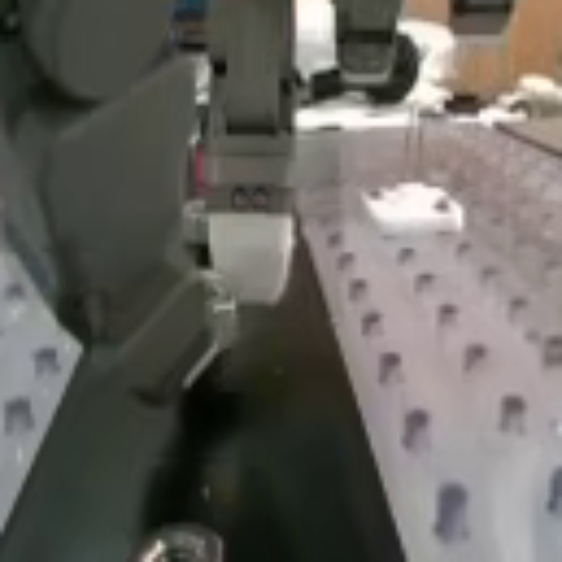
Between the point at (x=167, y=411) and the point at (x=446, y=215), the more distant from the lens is the point at (x=446, y=215).
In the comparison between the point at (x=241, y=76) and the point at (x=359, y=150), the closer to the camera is the point at (x=241, y=76).
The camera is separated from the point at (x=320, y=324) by 17 centimeters.
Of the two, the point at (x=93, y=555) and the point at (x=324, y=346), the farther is the point at (x=324, y=346).
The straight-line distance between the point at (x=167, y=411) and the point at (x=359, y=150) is 30 centimeters.
